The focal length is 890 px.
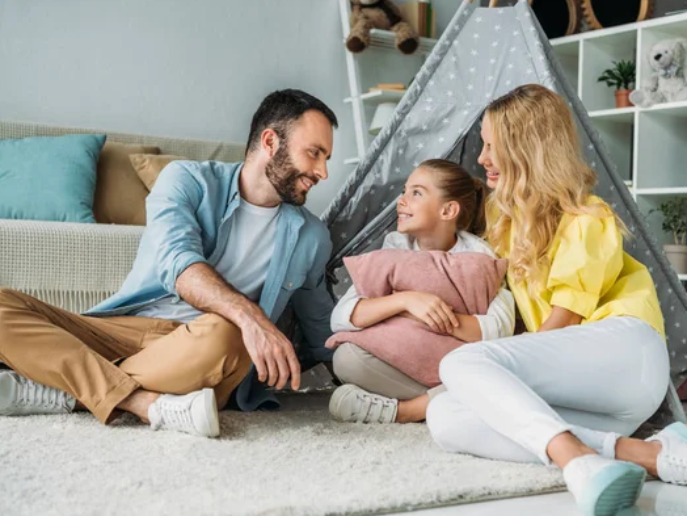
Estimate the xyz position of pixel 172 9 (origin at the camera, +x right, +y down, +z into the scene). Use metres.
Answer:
(-0.82, -1.19, 4.27)

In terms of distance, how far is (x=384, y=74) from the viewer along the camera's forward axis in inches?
196

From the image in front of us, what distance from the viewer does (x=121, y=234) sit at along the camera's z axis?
299 cm

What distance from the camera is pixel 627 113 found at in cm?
407

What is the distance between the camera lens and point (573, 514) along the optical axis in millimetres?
1348

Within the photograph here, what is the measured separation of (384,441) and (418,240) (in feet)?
1.92

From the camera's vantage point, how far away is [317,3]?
473cm

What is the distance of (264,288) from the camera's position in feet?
6.60

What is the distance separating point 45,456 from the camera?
1541 millimetres

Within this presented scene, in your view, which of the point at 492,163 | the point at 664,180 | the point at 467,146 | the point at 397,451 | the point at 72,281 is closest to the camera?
the point at 397,451

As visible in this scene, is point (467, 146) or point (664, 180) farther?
point (664, 180)

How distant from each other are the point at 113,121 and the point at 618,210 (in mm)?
2623

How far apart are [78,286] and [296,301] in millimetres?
986

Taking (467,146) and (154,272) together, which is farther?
(467,146)

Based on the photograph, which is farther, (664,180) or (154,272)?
(664,180)

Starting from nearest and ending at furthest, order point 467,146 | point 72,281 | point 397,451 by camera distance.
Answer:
point 397,451
point 467,146
point 72,281

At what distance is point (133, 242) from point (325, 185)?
1.91 m

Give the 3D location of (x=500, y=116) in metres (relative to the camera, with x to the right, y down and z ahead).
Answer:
(0.34, -0.31, 1.95)

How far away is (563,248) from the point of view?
1784 mm

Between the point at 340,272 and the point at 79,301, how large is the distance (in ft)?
3.21

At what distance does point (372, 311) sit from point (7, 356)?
777mm

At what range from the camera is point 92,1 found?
401cm

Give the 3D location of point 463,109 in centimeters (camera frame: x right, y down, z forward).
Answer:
(32, -39, 237)
